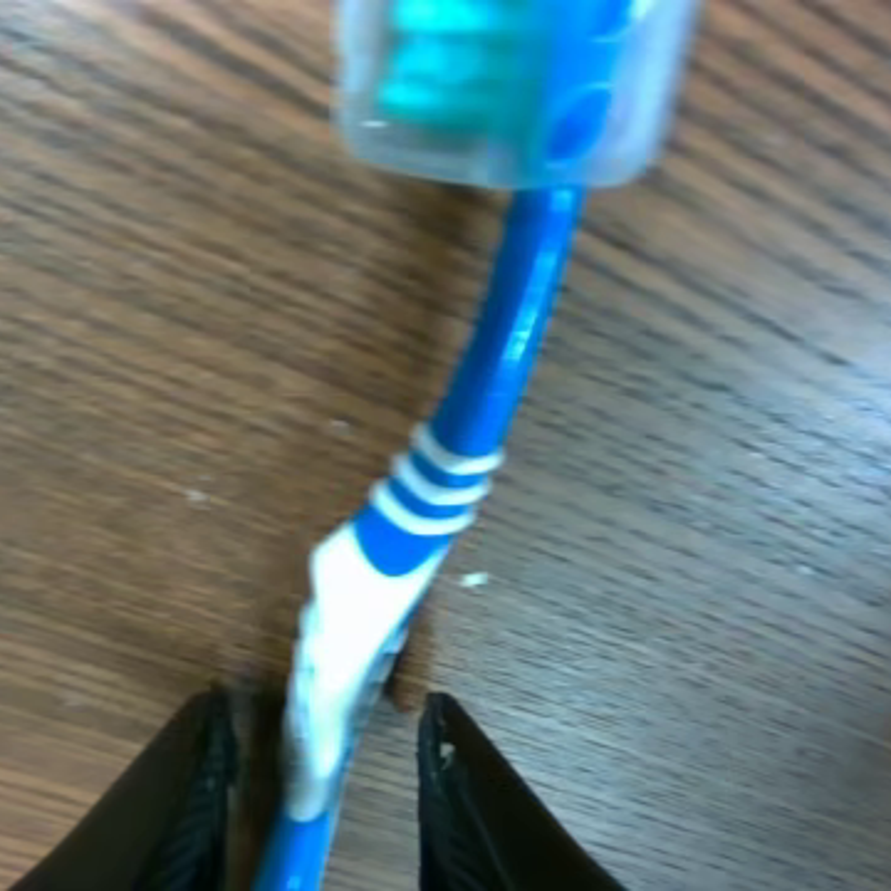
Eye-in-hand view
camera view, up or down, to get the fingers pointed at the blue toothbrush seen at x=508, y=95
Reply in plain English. Judging by the wrist camera, the tool tip reaches alignment with the blue toothbrush seen at x=508, y=95 by moving up.
